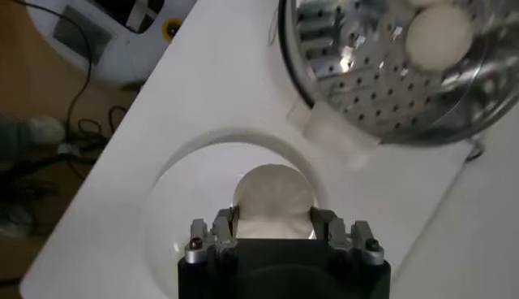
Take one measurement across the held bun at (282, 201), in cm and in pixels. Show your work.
Real size ≈ 7.1 cm
Opposite edges: (233, 201), (314, 201)
Apparent size = 314 − 233 = 81 px
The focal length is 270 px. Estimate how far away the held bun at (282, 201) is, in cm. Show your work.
Distance from the camera = focal length × real size / apparent size = 270 × 7.1 / 81 = 23.7 cm
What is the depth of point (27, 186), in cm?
107.6
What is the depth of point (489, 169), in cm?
51.1
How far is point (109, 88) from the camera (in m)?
1.121
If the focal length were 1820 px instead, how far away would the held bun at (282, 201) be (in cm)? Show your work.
Distance from the camera = focal length × real size / apparent size = 1820 × 7.1 / 81 = 159.5 cm
